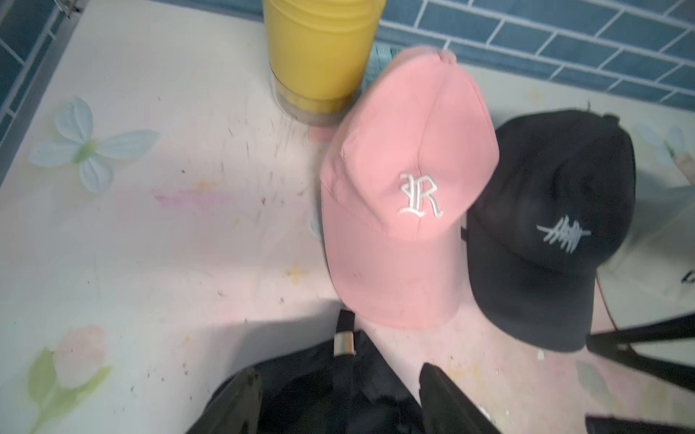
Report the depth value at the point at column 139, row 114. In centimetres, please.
~27.5cm

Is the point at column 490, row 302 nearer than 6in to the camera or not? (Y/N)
N

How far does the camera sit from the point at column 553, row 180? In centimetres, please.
~25.6cm

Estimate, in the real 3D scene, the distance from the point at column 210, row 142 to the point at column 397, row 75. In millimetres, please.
~213mm

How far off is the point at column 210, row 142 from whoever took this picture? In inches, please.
~11.0in

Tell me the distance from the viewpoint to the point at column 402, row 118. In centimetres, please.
~21.1cm

